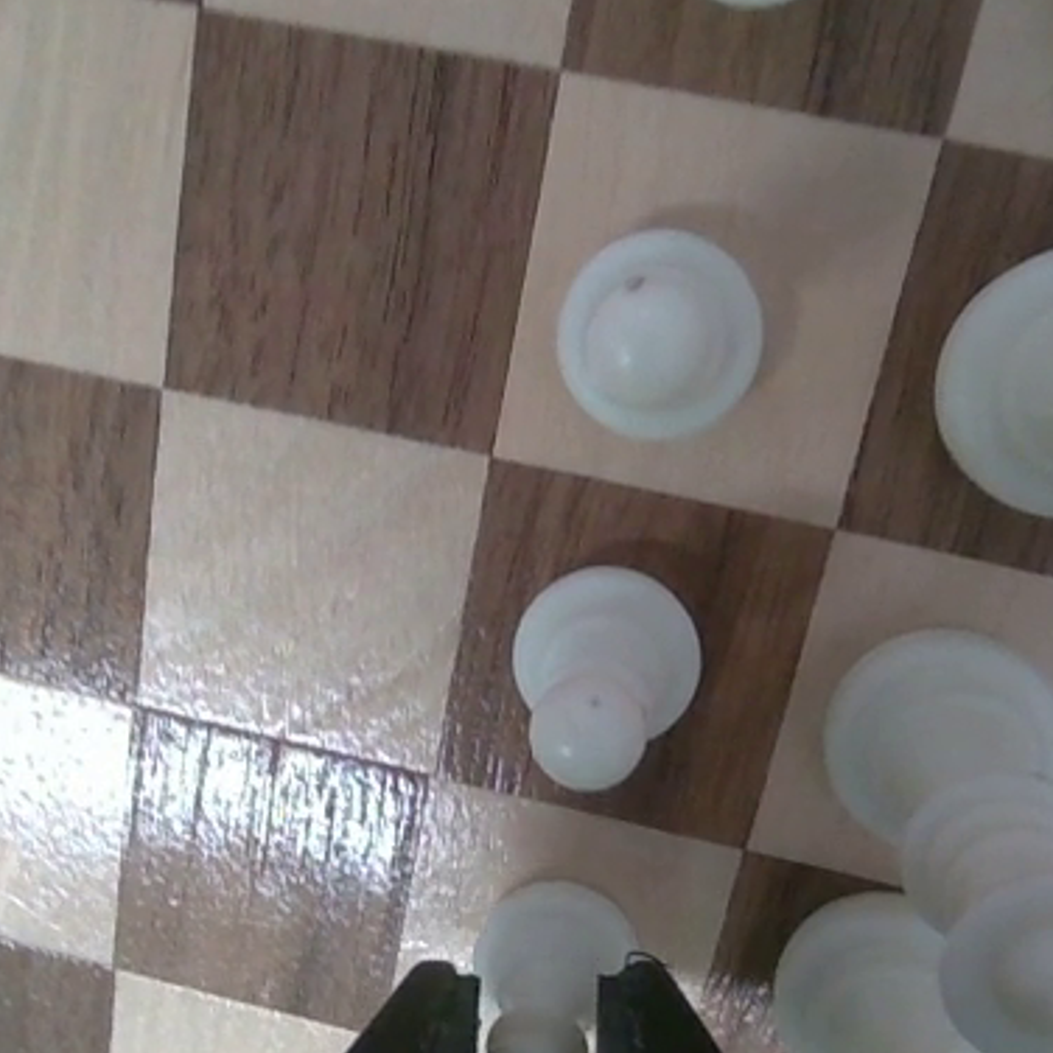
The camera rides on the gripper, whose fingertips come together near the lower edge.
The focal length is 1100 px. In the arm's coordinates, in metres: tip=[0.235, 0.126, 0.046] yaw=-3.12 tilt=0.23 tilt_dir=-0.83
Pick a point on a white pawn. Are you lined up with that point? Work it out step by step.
White pawn: at (603, 645)
Spot straight below the gripper: (545, 1025)
Error right in the picture: about 0.004 m
Error up in the picture: about 0.034 m
Picture right, in the arm's axes = (cos(yaw), sin(yaw)) = (cos(-3.12), sin(-3.12)) = (-1.000, -0.022)
Picture up, in the arm's axes = (-sin(yaw), cos(yaw)) = (0.022, -1.000)
Move = error right * picture right + error up * picture up = 0.004 * (-1.000, -0.022) + 0.034 * (0.022, -1.000) = (-0.003, -0.034) m
Goal = tip + move = (0.235, 0.126) + (-0.003, -0.034) = (0.232, 0.092) m
Distance to move = sqrt((-0.003)^2 + (-0.034)^2) = 0.034 m
Lined up (within 0.02 m)? 0.034 >= 0.02, so no
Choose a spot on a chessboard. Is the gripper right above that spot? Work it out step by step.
Chessboard: at (211, 455)
Spot straight below the gripper: (545, 1025)
Error right in the picture: about -0.032 m
Error up in the picture: about 0.048 m
Picture right, in the arm's axes = (cos(yaw), sin(yaw)) = (cos(-3.12), sin(-3.12)) = (-1.000, -0.022)
Picture up, in the arm's axes = (-sin(yaw), cos(yaw)) = (0.022, -1.000)
Move = error right * picture right + error up * picture up = -0.032 * (-1.000, -0.022) + 0.048 * (0.022, -1.000) = (0.033, -0.047) m
Goal = tip + move = (0.235, 0.126) + (0.033, -0.047) = (0.268, 0.079) m
Distance to move = sqrt(0.033^2 + (-0.047)^2) = 0.057 m
Lined up (within 0.02 m)? 0.057 >= 0.02, so no
